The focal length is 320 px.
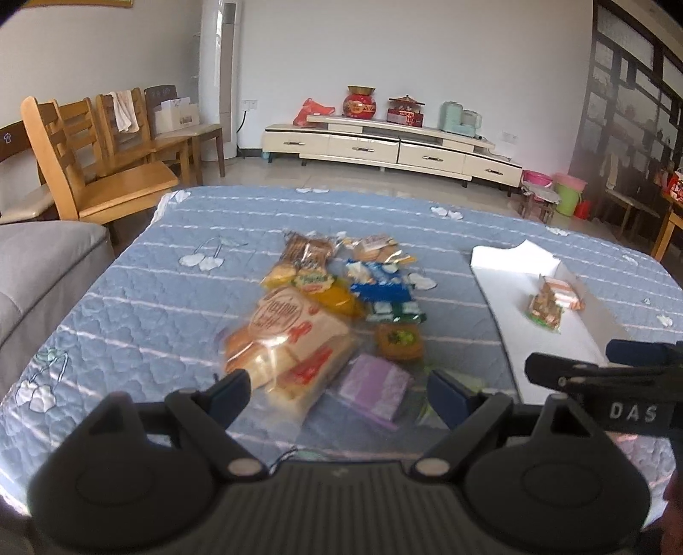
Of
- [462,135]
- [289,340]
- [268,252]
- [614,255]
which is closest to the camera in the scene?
[289,340]

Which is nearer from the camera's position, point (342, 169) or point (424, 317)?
point (424, 317)

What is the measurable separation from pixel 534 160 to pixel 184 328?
3.150 meters

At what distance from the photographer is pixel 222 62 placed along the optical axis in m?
1.871

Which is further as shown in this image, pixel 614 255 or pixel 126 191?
pixel 126 191

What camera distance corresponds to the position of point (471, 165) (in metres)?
2.342

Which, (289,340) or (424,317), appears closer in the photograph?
(289,340)

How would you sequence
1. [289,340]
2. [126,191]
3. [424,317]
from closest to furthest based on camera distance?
[289,340] < [424,317] < [126,191]

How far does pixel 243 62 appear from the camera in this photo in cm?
207.2

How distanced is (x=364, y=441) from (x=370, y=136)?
8.375 feet

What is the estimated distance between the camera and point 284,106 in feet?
7.696

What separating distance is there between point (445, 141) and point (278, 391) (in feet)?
8.658

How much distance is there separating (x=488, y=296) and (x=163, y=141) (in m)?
2.000

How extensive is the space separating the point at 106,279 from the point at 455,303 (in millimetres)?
447

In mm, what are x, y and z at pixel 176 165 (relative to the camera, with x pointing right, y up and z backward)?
(-1198, 1010, -1957)

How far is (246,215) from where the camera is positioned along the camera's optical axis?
0.510 m

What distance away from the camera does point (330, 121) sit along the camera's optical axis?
2.261m

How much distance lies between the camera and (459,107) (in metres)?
2.144

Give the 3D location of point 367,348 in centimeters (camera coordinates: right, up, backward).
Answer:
(2.4, -4.1, -29.4)

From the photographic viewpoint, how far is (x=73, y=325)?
270mm

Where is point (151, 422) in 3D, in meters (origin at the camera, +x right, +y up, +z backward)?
(-0.055, -0.034, -0.076)

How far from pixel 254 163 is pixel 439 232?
2.420 metres

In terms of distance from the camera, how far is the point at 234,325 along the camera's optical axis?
30.3 centimetres
